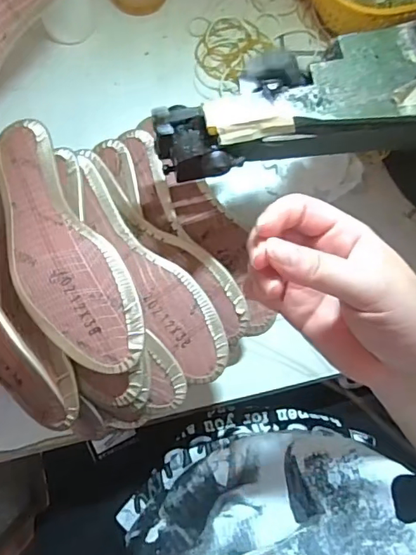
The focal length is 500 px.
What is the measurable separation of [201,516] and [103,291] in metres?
0.176

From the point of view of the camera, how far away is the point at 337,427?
0.502 metres

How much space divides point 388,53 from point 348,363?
0.213 metres

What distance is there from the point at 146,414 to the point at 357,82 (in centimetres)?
32.8

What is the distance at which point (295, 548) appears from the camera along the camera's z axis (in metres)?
0.275

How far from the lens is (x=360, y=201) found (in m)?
0.515

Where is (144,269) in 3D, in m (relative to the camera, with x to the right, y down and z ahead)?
(-0.053, -0.008, 0.412)

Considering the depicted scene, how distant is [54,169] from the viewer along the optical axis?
1.347 feet

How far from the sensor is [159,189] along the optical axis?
48.0 centimetres

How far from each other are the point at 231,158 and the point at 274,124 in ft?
0.119

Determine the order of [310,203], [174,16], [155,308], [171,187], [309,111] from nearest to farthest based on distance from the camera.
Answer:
[310,203] → [309,111] → [155,308] → [171,187] → [174,16]

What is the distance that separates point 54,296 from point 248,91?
202mm

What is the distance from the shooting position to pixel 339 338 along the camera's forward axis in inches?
11.90

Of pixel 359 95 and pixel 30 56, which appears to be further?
pixel 30 56

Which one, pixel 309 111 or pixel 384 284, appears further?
pixel 309 111

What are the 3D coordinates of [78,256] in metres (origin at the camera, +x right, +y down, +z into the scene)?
(-0.098, -0.016, 0.373)

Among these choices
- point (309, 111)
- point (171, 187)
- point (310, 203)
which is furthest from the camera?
point (171, 187)

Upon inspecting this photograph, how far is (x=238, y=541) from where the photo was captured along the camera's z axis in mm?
333

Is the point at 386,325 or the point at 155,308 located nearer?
the point at 386,325

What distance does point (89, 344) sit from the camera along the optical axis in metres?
0.372

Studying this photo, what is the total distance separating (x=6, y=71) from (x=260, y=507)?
0.469 meters

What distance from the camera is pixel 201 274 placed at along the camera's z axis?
440mm

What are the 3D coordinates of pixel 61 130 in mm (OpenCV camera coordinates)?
(-148, -150, 496)
